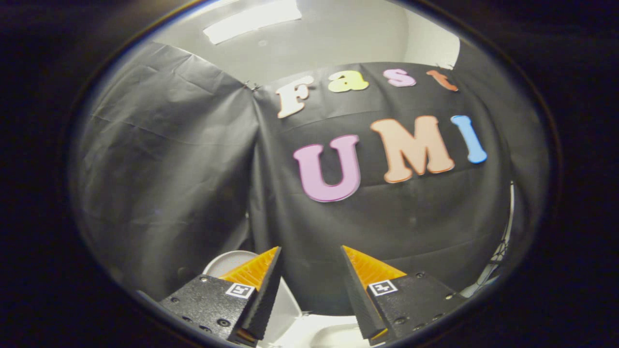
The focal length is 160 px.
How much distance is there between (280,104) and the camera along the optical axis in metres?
0.83

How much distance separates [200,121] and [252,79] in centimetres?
83.7

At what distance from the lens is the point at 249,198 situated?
68.5cm

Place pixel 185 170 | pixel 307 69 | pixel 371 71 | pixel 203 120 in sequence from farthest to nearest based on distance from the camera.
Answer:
pixel 307 69 > pixel 371 71 > pixel 203 120 > pixel 185 170

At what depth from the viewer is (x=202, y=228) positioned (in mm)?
448

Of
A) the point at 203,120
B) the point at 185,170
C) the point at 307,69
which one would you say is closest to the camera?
the point at 185,170

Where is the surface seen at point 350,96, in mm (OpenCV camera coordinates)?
(194, -496, 709)

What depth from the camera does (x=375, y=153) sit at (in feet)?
2.00

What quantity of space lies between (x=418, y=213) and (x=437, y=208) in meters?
0.10

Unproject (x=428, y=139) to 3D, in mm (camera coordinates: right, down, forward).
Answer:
(523, -198, 545)

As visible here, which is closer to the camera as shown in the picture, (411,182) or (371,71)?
(411,182)

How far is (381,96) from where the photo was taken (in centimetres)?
66.0

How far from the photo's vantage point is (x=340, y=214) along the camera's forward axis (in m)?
0.59

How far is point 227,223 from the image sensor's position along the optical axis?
55.7cm

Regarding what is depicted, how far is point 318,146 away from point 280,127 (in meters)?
0.27

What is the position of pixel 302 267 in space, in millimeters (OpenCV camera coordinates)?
(-48, 452, 575)

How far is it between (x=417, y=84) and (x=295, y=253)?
124.9 cm

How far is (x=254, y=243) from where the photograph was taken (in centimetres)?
60.6

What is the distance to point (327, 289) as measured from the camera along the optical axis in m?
0.51

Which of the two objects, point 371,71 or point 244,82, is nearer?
point 371,71

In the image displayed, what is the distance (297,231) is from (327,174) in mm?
308

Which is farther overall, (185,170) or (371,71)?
(371,71)

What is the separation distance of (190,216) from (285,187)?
442 mm
